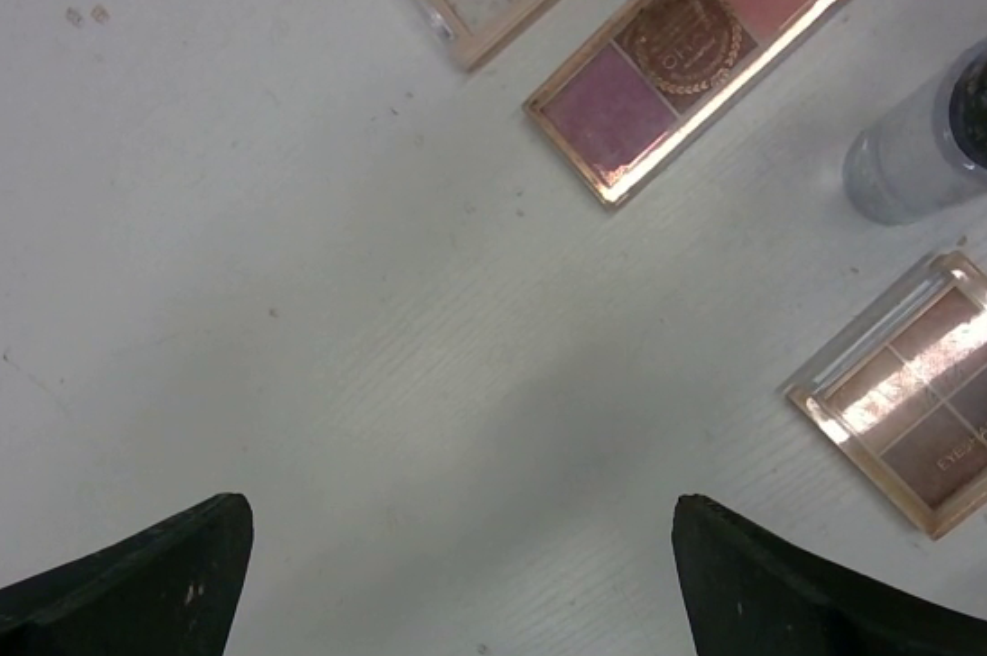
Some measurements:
hmm, the multicoloured palette at 668,63... left of my hand or right?
right
hmm, the bottle at 973,134... left of my hand or right?
right
hmm, the brown palette at 933,391... left of my hand or right?
right
The brown palette at 933,391: how far in front of the fingers, along the direction the hand points?
approximately 0.072 meters
Along the gripper's pointing direction, would the bottle at 973,134 lie beyond a 0.16 meters advance? (yes/no)
no
Measured only along the gripper's pointing direction, how far away from the fingertips is the multicoloured palette at 668,63?
approximately 0.156 meters
